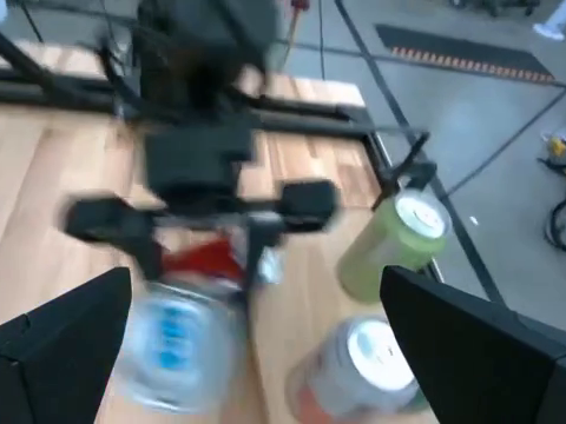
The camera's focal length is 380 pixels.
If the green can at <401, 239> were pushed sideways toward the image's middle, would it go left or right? Left
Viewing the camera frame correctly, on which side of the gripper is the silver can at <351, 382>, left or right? Right
